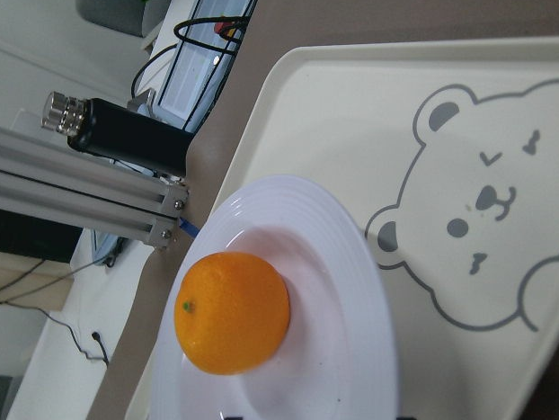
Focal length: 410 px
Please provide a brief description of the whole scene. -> An orange fruit rests on a white plate, beside a cream tray decorated with a grey cartoon bear. In the background there are a black bottle with a metallic cap, a silver metal bar and several dark cables.
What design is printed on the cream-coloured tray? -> A grey cartoon bear
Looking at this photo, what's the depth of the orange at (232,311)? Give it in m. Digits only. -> 0.198
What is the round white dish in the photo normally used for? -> It is normally used for holding or serving food.
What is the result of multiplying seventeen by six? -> One hundred and two
